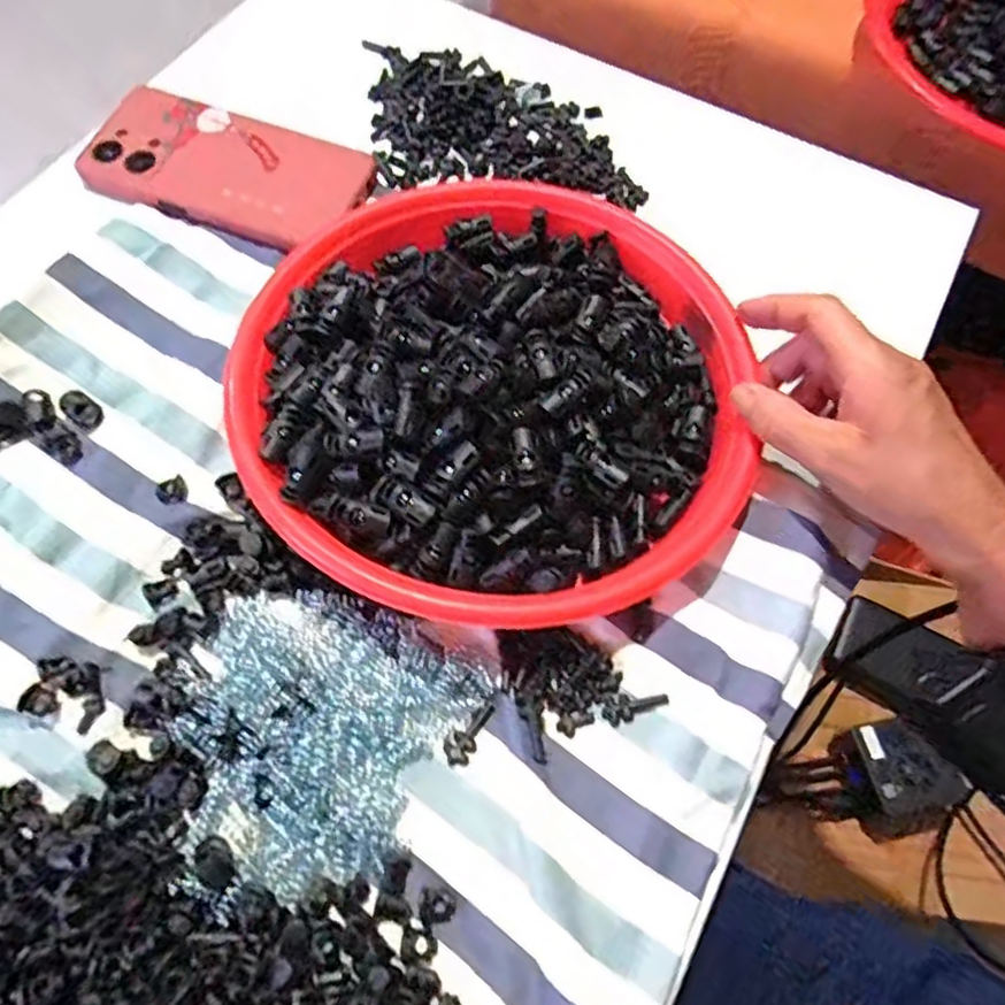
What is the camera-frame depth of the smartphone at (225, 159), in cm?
43.0
